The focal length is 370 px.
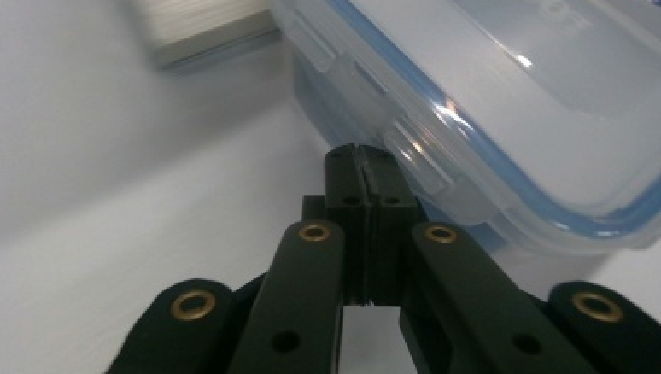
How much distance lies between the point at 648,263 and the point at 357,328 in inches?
4.54

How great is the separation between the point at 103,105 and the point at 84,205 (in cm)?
4.3

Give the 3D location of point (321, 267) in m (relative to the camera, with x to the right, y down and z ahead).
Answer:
(-0.002, 0.015, 0.068)

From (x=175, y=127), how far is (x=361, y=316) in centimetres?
9.9

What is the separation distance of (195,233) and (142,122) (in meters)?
0.052

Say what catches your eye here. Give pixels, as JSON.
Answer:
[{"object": "box", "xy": [514, 91]}]

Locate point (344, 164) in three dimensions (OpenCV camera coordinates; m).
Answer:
(0.004, -0.006, 0.102)

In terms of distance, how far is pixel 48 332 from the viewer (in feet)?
0.349

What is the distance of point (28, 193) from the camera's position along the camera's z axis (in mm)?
124

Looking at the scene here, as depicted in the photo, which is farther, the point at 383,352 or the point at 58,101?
the point at 58,101

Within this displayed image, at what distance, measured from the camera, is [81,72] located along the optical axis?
15.0 centimetres

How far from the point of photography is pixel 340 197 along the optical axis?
0.087 meters

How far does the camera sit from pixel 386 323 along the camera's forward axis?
11.8 cm

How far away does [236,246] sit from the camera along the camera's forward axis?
0.124 meters

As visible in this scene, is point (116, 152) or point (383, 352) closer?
point (383, 352)

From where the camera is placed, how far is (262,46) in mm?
167

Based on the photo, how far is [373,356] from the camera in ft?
0.371
